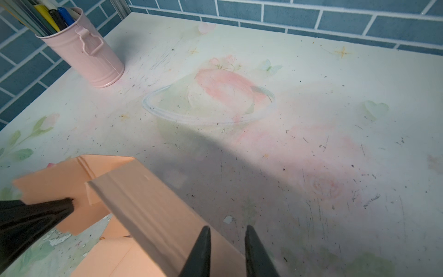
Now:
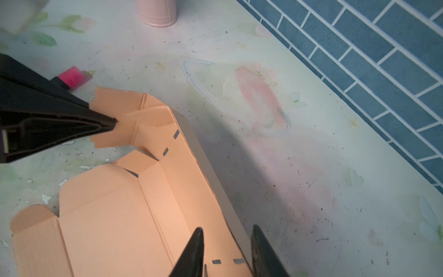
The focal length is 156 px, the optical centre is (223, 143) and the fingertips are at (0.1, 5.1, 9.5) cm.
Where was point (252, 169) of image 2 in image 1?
[251, 165]
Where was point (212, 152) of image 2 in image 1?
[203, 170]
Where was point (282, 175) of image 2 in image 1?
[288, 152]
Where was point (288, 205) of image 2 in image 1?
[309, 182]
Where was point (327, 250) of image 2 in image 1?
[383, 211]
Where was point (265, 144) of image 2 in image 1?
[255, 131]
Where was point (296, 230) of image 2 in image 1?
[332, 206]
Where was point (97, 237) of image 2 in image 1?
out of view
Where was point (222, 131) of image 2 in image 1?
[205, 143]
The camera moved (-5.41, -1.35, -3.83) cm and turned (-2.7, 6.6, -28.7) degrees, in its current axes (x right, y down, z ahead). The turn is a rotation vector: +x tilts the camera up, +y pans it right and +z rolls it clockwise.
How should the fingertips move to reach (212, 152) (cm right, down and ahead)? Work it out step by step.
In image 1: (203, 170)
Lens distortion: small
Without the rotation = (203, 170) rotated by (2.7, -6.6, 28.7) degrees = (176, 146)
Parallax in x = 176 − 212 = -36 px
Pixels from centre = 176 − 223 = -47 px
Depth = (focal length × move right − pixels from centre × move ahead) ÷ parallax = (156 × (-5.41) − (-47) × (-3.83)) ÷ (-36) = (-843.96 − 180.01) ÷ (-36) = -1023.97 ÷ (-36) = 28.4 cm
Right of the camera ≈ -2.0 cm
Down from the camera ≈ 1.4 cm
Offset = (right, down, depth) − fingertips = (-2.0, 1.4, 28.4) − (0.1, 5.1, 9.5) = (-2.1, -3.7, 18.9) cm
Between the fingers? no
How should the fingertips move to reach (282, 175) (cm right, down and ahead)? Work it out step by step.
In image 1: (288, 152)
Lens distortion: small
Without the rotation = (288, 152) rotated by (2.7, -6.6, 28.7) degrees = (258, 169)
Parallax in x = 258 − 282 = -24 px
Pixels from centre = 258 − 223 = 35 px
Depth = (focal length × move right − pixels from centre × move ahead) ÷ parallax = (156 × (-5.41) − 35 × (-3.83)) ÷ (-24) = (-843.96 − (-134.05)) ÷ (-24) = -709.91 ÷ (-24) = 29.6 cm
Right of the camera ≈ 11.1 cm
Down from the camera ≈ 5.5 cm
Offset = (right, down, depth) − fingertips = (11.1, 5.5, 29.6) − (0.1, 5.1, 9.5) = (11.0, 0.4, 20.1) cm
Between the fingers? no
